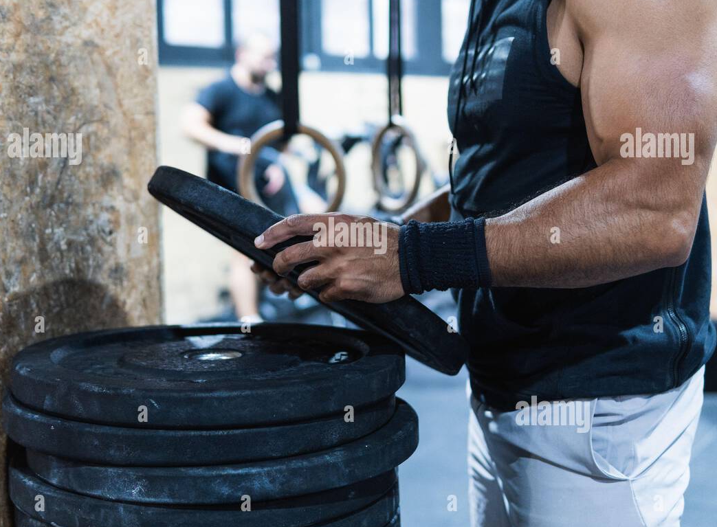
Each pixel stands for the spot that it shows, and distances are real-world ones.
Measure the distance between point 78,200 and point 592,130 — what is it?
788 mm

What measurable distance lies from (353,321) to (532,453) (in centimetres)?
33

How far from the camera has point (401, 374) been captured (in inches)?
43.9

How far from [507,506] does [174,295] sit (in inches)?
155

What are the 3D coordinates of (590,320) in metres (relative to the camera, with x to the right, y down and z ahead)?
(0.32, 0.08, 1.18)

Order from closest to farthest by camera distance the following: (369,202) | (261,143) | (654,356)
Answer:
(654,356) < (261,143) < (369,202)

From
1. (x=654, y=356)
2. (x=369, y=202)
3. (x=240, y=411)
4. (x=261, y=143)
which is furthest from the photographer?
(x=369, y=202)

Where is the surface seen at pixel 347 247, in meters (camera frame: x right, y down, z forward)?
(-0.01, -0.02, 1.05)

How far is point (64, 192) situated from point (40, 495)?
50 centimetres

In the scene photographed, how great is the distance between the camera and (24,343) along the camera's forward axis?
1285 mm

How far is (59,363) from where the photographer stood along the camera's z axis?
1140 millimetres

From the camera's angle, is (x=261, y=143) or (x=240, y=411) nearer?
(x=240, y=411)

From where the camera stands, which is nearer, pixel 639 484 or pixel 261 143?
pixel 639 484

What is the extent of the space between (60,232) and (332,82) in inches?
202

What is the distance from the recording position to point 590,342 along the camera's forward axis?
3.87 ft

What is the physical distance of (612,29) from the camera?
102 cm

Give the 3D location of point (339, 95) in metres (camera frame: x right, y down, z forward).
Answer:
(-0.14, -1.24, 6.34)

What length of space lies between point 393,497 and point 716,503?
191 cm

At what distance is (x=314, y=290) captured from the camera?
1.10 meters

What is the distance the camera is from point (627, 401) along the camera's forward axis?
118 cm

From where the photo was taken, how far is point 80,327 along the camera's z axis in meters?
1.39

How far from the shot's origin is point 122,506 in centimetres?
95

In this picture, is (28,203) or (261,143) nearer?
(28,203)
